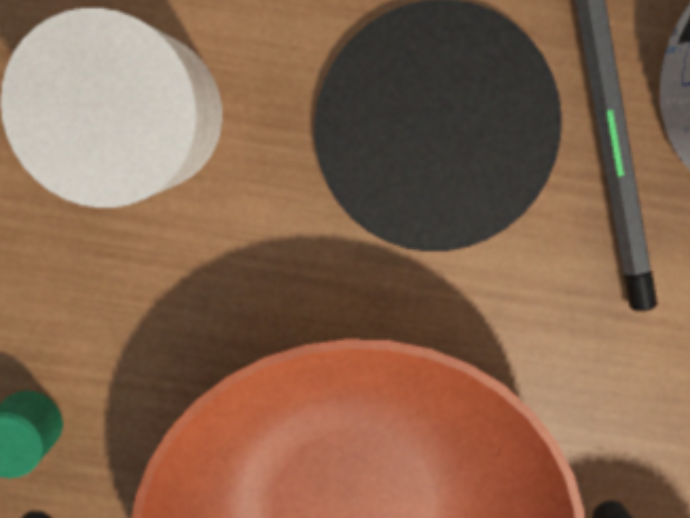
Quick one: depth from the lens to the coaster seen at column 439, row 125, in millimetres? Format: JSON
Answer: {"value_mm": 255}
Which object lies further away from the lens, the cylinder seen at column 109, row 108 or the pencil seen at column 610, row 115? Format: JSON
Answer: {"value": "pencil"}
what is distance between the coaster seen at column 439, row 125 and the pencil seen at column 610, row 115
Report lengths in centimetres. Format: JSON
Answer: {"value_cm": 5.7}
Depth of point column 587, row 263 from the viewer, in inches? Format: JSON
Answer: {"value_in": 10.6}
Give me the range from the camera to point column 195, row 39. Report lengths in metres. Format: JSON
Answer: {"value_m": 0.251}
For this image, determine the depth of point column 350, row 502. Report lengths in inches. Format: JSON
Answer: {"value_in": 11.0}
